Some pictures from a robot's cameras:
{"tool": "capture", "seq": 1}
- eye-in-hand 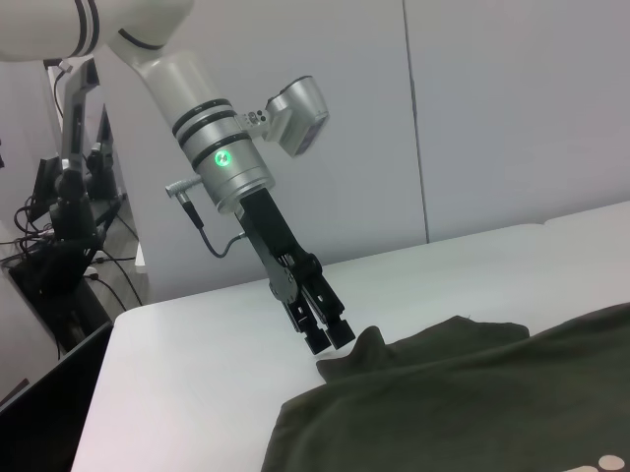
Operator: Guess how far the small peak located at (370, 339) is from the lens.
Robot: 20.9 inches.
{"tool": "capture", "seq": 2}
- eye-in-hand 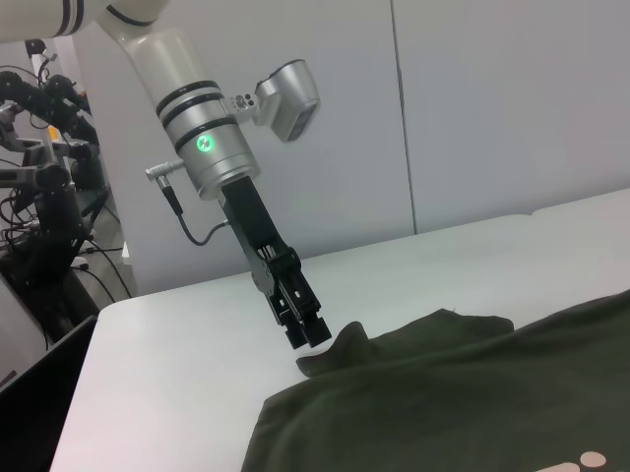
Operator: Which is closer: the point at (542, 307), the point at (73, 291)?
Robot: The point at (542, 307).
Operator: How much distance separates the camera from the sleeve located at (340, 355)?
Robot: 20.3 inches.
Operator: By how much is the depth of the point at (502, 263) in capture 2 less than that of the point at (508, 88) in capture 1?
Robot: 6.0 inches.
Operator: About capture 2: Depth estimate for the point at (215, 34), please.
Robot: 29.7 inches.
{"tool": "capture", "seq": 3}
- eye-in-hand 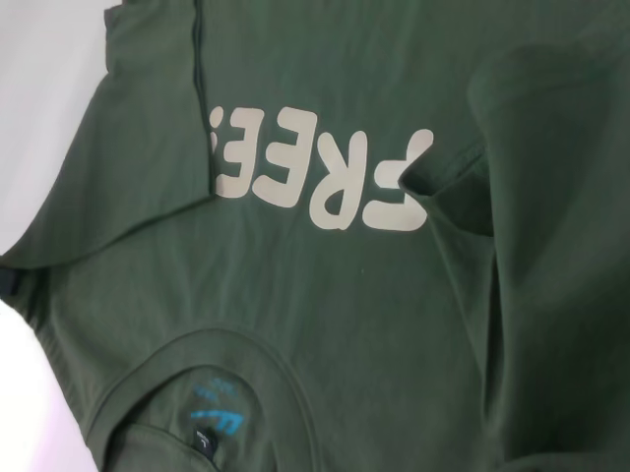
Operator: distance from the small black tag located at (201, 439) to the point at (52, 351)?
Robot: 6.9 inches.
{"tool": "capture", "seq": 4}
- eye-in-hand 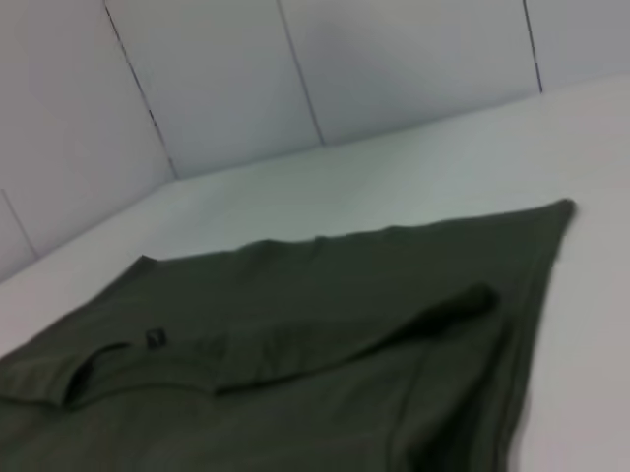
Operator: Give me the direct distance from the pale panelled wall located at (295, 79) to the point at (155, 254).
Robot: 17.4 inches.
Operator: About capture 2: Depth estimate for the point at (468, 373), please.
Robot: 18.0 inches.
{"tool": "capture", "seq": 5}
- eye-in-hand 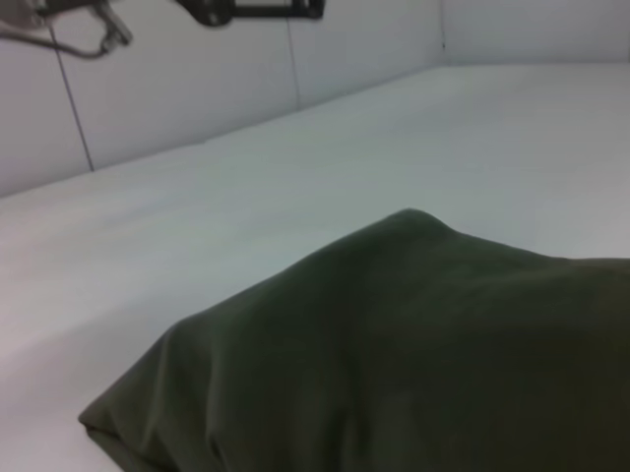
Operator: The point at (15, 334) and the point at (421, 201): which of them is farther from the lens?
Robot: The point at (421, 201).
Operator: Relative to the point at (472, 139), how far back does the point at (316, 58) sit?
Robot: 14.0 inches.
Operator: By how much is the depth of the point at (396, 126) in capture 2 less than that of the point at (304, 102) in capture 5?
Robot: 9.1 inches.
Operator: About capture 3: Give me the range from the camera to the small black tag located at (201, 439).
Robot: 12.6 inches.
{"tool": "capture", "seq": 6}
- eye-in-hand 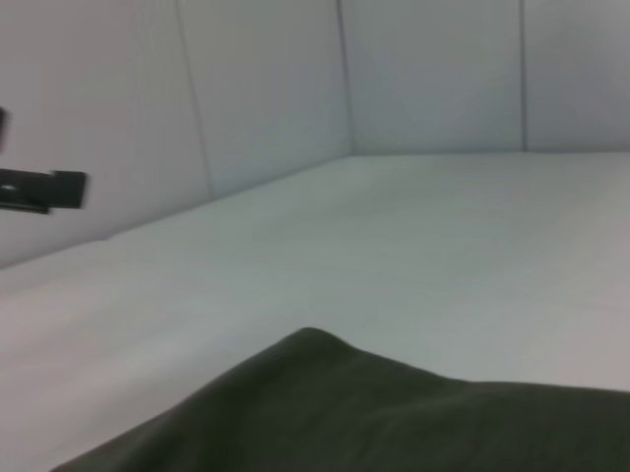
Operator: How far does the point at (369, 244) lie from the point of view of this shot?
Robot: 25.9 inches.
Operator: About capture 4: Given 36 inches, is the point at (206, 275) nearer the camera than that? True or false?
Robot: True.
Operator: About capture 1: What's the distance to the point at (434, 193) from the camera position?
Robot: 34.0 inches.
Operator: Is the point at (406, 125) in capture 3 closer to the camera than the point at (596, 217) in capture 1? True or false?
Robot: True.
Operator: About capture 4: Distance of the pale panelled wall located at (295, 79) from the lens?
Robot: 42.5 inches.
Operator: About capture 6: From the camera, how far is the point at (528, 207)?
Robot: 27.9 inches.
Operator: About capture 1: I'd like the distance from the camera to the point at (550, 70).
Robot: 33.3 inches.
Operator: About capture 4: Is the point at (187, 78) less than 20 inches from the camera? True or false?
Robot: False.
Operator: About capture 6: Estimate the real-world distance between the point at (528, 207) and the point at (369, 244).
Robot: 8.0 inches.
